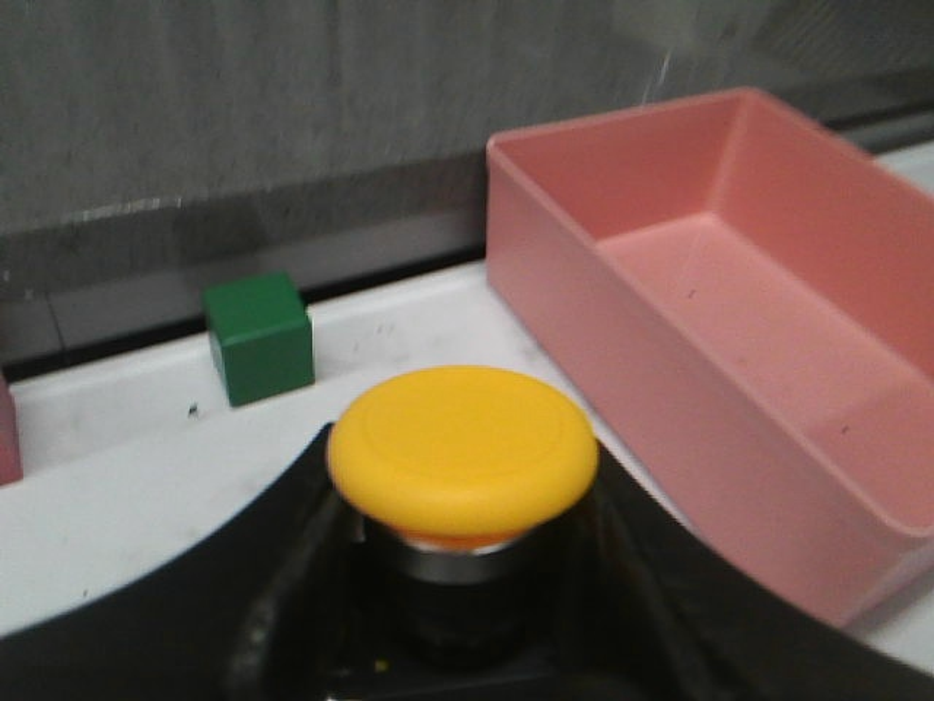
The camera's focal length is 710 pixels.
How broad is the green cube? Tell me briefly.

roughly 52 millimeters

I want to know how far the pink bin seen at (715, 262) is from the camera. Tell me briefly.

Maybe 553 millimeters.

